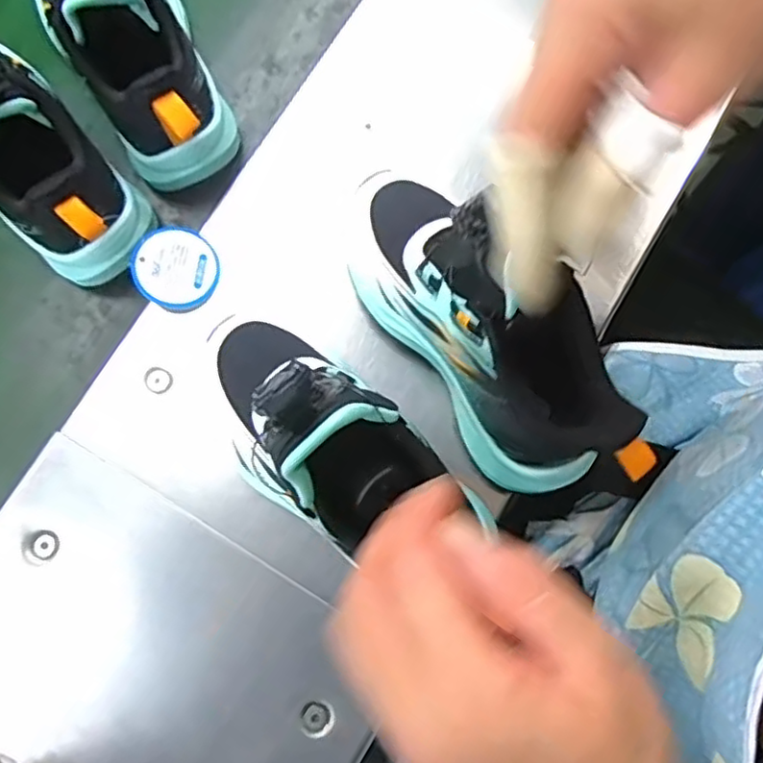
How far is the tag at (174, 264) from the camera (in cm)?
38.7
